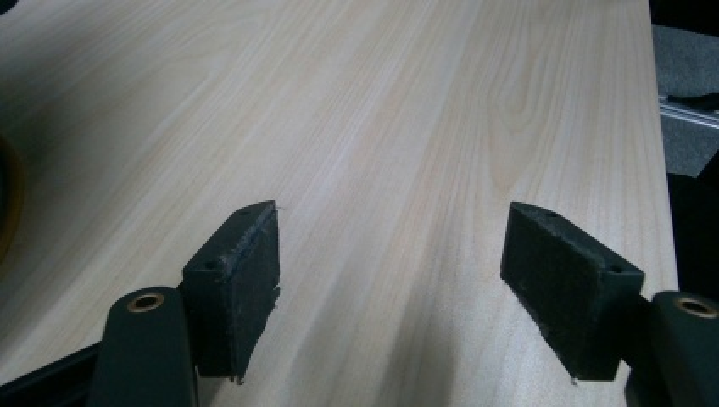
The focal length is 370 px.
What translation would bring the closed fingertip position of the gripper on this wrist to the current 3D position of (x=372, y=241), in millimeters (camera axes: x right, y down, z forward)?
(-5, 7, 32)

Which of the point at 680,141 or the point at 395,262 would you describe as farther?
the point at 680,141

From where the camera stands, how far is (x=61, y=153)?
16.6cm

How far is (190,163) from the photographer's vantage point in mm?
165

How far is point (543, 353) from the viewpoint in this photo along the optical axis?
0.407 feet

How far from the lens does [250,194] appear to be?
15.7 centimetres

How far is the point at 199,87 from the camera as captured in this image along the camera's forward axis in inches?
7.58

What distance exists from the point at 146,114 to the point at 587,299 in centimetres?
19.6

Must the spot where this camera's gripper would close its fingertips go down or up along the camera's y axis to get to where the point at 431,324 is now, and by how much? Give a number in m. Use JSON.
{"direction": "down", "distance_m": 0.035}

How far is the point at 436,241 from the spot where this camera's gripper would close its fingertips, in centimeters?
4.0

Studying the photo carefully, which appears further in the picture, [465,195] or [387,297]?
[465,195]

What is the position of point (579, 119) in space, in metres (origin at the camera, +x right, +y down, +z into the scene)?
(0.111, -0.043, 0.186)

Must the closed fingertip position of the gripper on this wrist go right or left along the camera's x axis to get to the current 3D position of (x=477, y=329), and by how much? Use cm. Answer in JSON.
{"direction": "right", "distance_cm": 3.1}

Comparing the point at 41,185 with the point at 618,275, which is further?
the point at 41,185

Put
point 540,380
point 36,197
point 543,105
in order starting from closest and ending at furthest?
point 540,380 → point 36,197 → point 543,105

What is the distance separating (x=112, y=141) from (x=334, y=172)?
0.106 meters

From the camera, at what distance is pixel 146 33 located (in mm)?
218

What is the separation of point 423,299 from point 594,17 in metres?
0.229

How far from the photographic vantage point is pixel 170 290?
6.9cm

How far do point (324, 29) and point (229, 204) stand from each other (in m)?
0.131

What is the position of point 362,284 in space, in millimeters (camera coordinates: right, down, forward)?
(1, 30, 136)

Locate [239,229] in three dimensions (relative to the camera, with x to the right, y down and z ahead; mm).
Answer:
(-27, 6, 82)

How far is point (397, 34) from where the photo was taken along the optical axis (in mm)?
222

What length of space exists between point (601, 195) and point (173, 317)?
0.560 ft

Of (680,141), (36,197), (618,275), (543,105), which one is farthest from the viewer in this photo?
(680,141)

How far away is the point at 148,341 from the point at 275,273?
0.042 m

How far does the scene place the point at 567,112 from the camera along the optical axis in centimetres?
18.9
